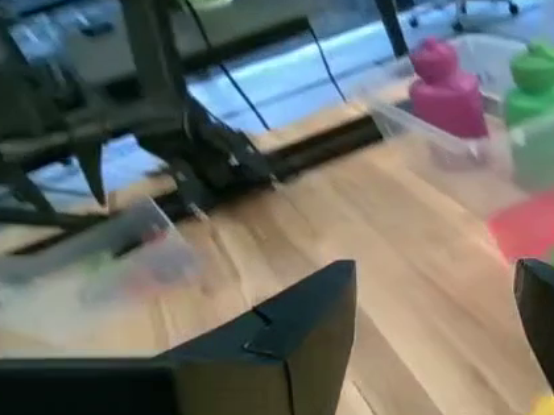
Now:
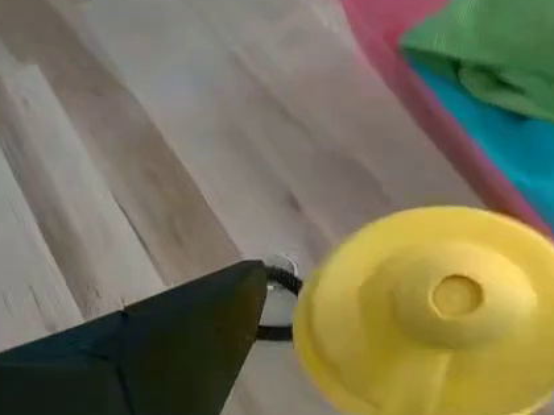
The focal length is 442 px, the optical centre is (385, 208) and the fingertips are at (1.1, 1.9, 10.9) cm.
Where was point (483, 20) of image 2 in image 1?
out of view
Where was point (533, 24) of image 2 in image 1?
out of view
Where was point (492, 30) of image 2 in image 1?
out of view
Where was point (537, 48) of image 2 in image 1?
out of view
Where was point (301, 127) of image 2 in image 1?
[476, 320]
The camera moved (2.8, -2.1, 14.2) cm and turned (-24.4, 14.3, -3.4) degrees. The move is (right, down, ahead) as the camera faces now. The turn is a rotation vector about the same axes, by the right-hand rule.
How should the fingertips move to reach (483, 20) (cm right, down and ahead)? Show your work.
In image 1: out of view, so can't triangulate
Depth ≈ 23.2 cm
Right of the camera = (x - centre x) × depth / focal length = (483 - 385) × 23.2 / 442 = 5.1 cm
Down from the camera = (y - centre y) × depth / focal length = (20 - 208) × 23.2 / 442 = -9.9 cm
From the fingertips = (right, down, depth) - fingertips = (5.1, -9.9, 23.2) - (1.1, 1.9, 10.9) = (4.0, -11.8, 12.3) cm
Between the fingers? no
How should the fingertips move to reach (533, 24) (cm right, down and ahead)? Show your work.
In image 1: out of view, so can't triangulate
Depth ≈ 22.1 cm
Right of the camera = (x - centre x) × depth / focal length = (533 - 385) × 22.1 / 442 = 7.4 cm
Down from the camera = (y - centre y) × depth / focal length = (24 - 208) × 22.1 / 442 = -9.2 cm
From the fingertips = (right, down, depth) - fingertips = (7.4, -9.2, 22.1) - (1.1, 1.9, 10.9) = (6.3, -11.1, 11.2) cm
Between the fingers? no
